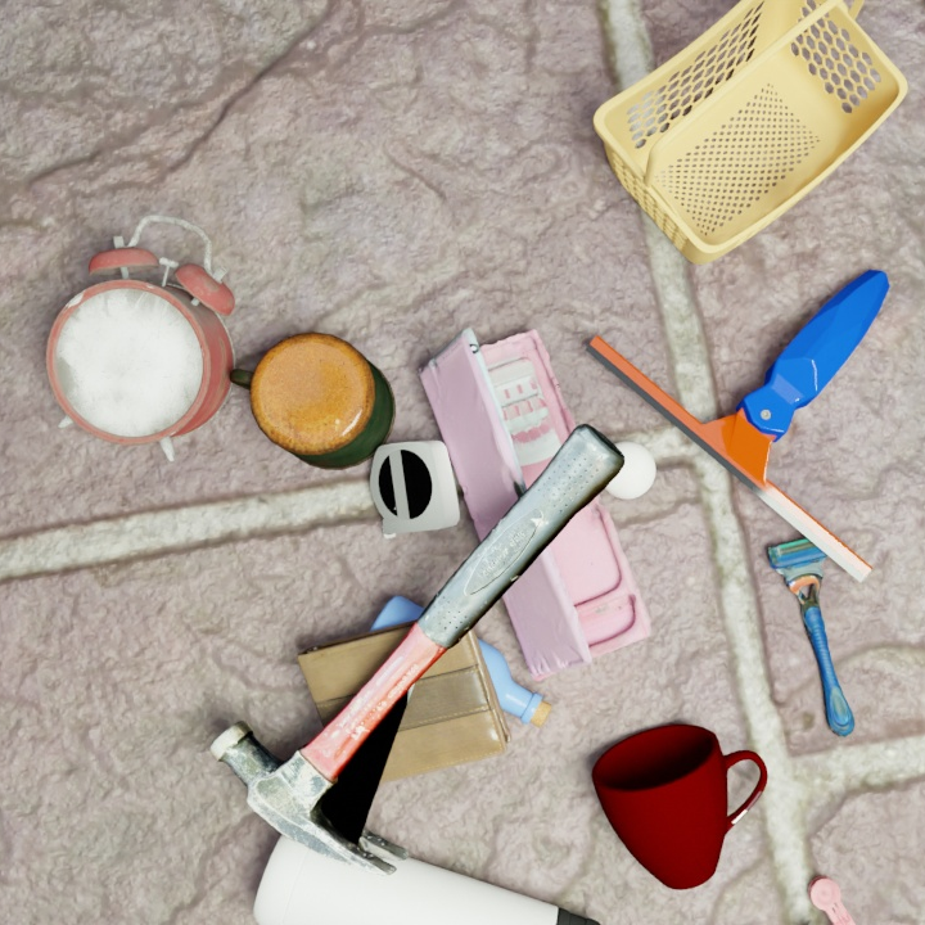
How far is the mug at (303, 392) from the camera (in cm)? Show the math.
Endpoints: (283, 339), (360, 463)
Actual size ≈ 9.9 cm
Apparent size = √((360 − 283)² + (463 − 339)²) = 146 px
Focal length ≈ 1180 px
Depth = focal length × actual size / apparent size = 1180 × 9.9 / 146 = 80.0 cm
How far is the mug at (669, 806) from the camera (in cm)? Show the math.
Endpoints: (751, 750), (669, 888)
Actual size ≈ 10.6 cm
Apparent size = √((751 − 669)² + (888 − 750)²) = 161 px
Depth = focal length × actual size / apparent size = 1180 × 10.6 / 161 = 77.7 cm
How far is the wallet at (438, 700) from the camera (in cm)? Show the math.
Endpoints: (320, 722), (490, 680)
Actual size ≈ 11.4 cm
Apparent size = √((490 − 320)² + (722 − 680)²) = 175 px
Depth = focal length × actual size / apparent size = 1180 × 11.4 / 175 = 76.9 cm
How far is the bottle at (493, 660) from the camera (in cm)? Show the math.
Endpoints: (382, 608), (550, 710)
Actual size ≈ 13.4 cm
Apparent size = √((550 − 382)² + (710 − 608)²) = 197 px
Depth = focal length × actual size / apparent size = 1180 × 13.4 / 197 = 80.3 cm
